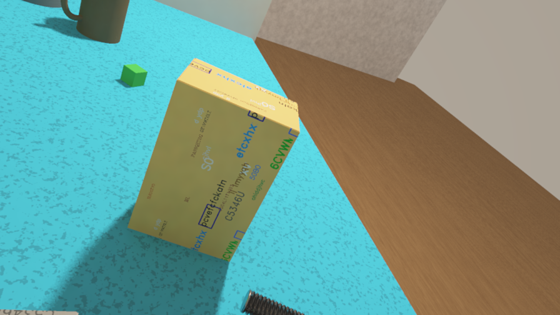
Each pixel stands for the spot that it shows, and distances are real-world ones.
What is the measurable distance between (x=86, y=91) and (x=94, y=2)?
20.7cm

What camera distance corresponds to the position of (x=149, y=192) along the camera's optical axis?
0.323 metres

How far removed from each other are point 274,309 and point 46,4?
2.250ft

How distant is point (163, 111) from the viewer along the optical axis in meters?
0.548

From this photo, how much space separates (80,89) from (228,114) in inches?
12.52

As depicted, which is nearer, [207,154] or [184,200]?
[207,154]

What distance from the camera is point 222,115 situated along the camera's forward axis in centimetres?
28.7

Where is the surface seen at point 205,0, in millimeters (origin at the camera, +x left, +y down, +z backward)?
(213, -447, -1056)

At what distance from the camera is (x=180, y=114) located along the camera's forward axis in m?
0.286

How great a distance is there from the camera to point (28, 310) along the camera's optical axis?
231 millimetres

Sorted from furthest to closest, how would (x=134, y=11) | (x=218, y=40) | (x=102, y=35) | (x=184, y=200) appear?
(x=218, y=40) → (x=134, y=11) → (x=102, y=35) → (x=184, y=200)

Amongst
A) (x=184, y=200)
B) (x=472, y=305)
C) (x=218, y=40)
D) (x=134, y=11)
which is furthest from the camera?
(x=472, y=305)

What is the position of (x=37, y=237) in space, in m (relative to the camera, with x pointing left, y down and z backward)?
(0.195, 0.064, -0.297)

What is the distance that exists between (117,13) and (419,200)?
6.756 ft

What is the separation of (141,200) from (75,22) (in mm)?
511

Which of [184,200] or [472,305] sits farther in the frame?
[472,305]

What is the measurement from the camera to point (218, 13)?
1.085m

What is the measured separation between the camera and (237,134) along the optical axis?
0.966 ft

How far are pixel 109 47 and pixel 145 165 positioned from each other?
12.93 inches

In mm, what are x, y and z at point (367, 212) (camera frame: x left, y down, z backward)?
(-440, 276, -1870)

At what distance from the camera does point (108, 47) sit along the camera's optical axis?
0.645 meters

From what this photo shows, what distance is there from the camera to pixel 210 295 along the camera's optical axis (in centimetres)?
32.3

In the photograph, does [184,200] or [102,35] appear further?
[102,35]
